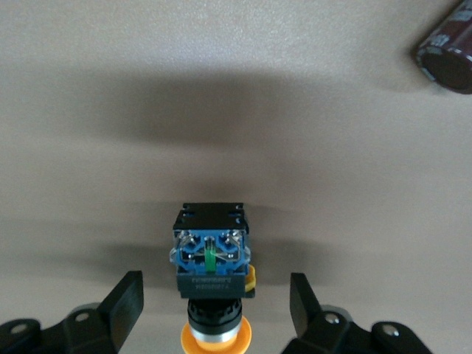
What's the hand-relative offset to the yellow button @ (x=214, y=272)? Report lengths in meters. Just the number. Count right and down and forward as positive.
Answer: [0.000, -0.019, -0.029]
